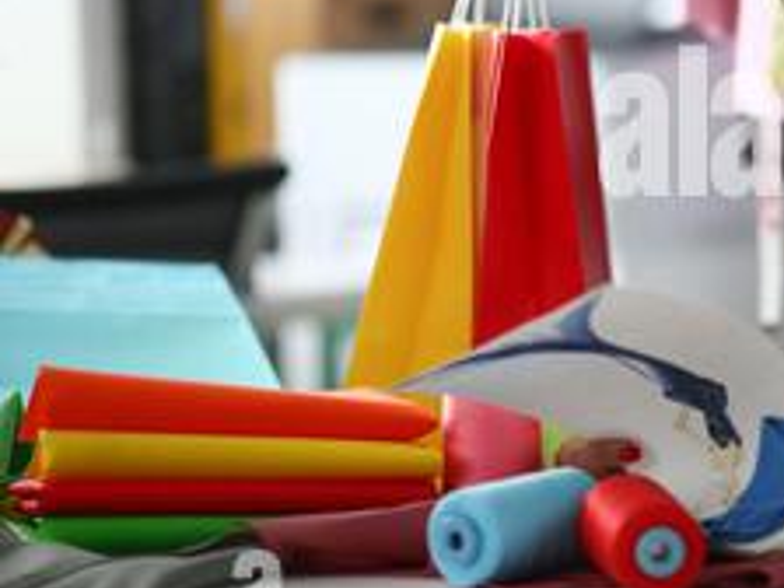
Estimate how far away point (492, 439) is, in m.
2.752
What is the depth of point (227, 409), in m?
2.644
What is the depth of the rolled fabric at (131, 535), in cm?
259.7
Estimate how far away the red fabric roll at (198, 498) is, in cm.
262.6
